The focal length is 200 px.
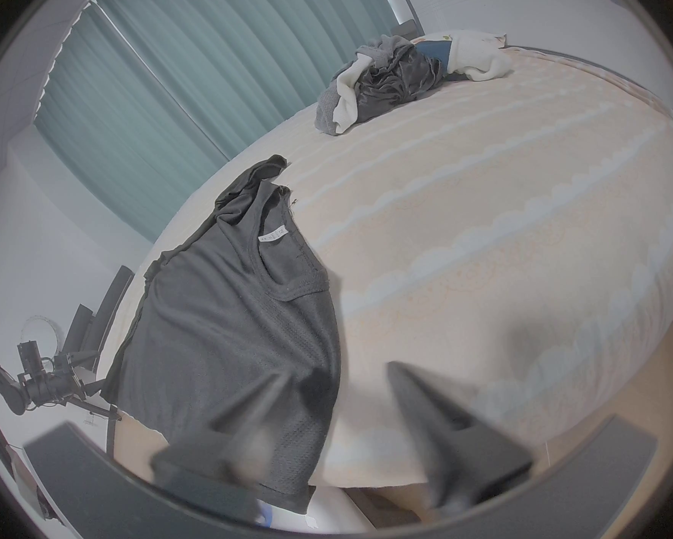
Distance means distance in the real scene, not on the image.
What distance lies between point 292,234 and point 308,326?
0.095m

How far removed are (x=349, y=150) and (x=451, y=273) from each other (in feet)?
0.761

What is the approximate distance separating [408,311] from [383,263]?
3.7cm

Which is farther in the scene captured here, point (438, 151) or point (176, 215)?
point (176, 215)

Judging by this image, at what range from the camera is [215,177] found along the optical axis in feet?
3.185

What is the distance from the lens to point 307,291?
0.511 feet

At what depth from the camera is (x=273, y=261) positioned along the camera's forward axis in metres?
0.192

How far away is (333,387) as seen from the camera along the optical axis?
0.337ft

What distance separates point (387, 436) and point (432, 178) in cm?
18.0

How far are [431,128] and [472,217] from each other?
167 millimetres

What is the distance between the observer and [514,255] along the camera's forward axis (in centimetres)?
8.6

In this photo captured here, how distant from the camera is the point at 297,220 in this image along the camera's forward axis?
0.209 meters

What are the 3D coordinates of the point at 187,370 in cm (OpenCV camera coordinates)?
(-17.9, 12.2, 18.6)

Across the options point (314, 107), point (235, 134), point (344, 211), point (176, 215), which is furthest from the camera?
point (235, 134)

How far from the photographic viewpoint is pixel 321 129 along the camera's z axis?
34.9 centimetres

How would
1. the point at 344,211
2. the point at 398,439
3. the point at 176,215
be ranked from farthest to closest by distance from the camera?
the point at 176,215 > the point at 344,211 > the point at 398,439

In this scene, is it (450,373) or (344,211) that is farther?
(344,211)

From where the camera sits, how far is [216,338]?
0.185 meters

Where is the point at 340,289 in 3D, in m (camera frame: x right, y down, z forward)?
(0.003, 0.014, 0.135)

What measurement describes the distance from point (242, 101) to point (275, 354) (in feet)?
5.822

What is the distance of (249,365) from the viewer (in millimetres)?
148

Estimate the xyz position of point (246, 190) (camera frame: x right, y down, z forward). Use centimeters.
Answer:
(-15.6, -13.6, 31.1)
